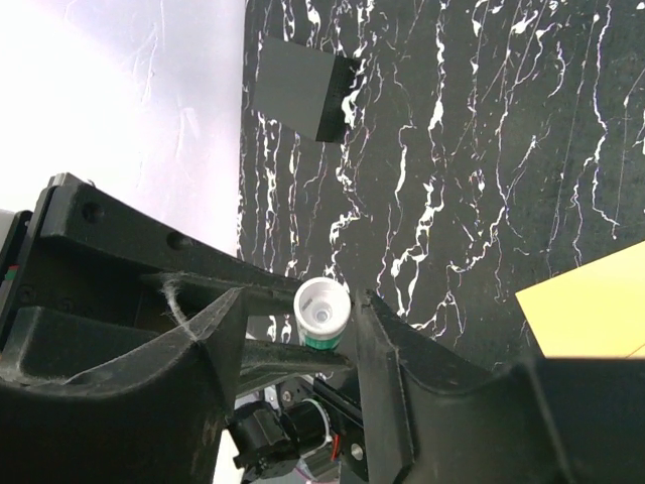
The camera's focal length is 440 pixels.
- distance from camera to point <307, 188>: 0.58m
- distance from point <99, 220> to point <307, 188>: 0.44m
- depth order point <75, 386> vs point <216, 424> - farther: Point <216, 424>
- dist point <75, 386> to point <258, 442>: 0.47m
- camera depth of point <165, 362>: 0.08m
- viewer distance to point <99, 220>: 0.15m
